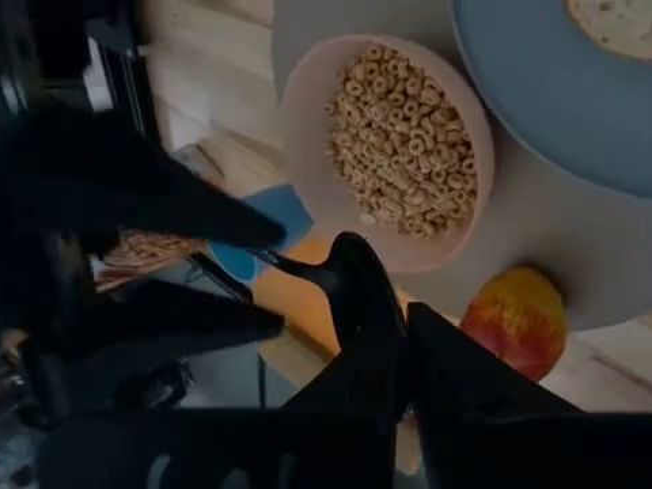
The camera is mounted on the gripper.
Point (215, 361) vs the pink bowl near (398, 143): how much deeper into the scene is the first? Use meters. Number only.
3.338

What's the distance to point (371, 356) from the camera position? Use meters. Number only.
0.074

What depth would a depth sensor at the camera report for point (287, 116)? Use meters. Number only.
0.348

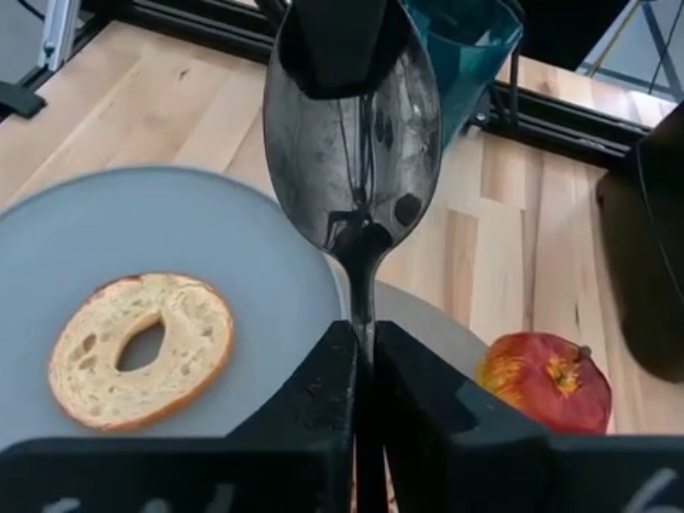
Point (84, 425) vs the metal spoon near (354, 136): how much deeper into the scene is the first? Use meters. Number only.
0.143

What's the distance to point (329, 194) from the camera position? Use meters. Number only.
0.113

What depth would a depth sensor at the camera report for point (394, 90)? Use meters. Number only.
0.111

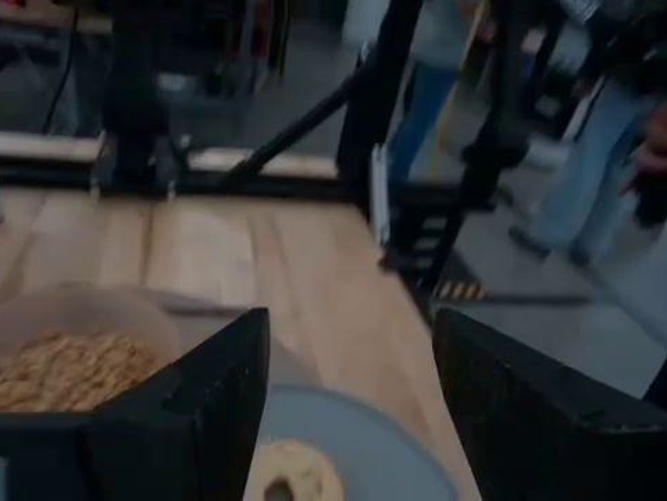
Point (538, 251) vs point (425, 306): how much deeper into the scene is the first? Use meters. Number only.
1.926

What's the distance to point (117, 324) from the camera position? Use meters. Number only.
0.405

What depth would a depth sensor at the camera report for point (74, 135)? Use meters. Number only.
2.763

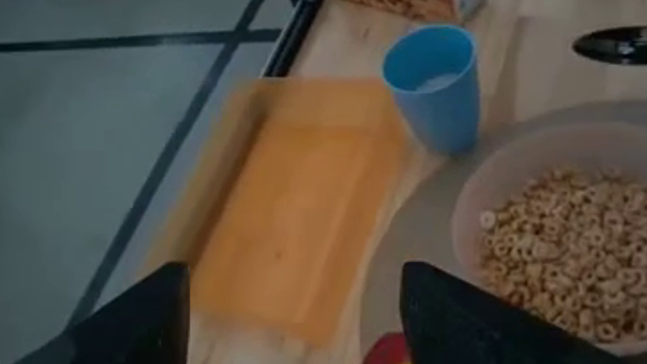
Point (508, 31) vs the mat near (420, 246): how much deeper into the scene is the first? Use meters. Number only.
0.111

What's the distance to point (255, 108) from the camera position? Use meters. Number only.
0.659

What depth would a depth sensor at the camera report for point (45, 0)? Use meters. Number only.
3.228

